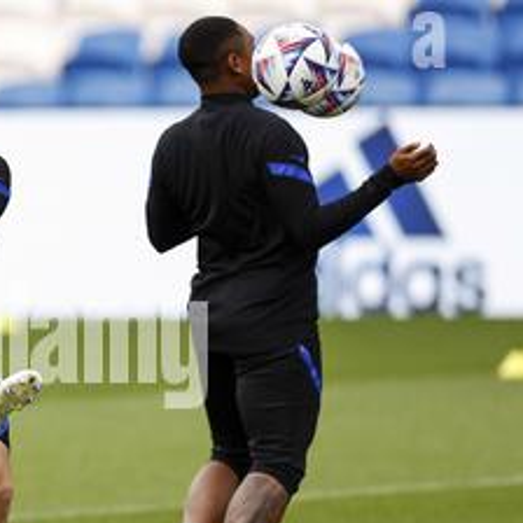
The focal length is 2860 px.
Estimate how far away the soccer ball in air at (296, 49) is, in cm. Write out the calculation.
Edge pixels: (251, 65), (338, 65)
True size ≈ 29.4 cm
Size in the image = 338 − 251 = 87 px
Distance from the camera = focal length × true size / size in the image = 2860 × 29.4 / 87 = 966.5 cm
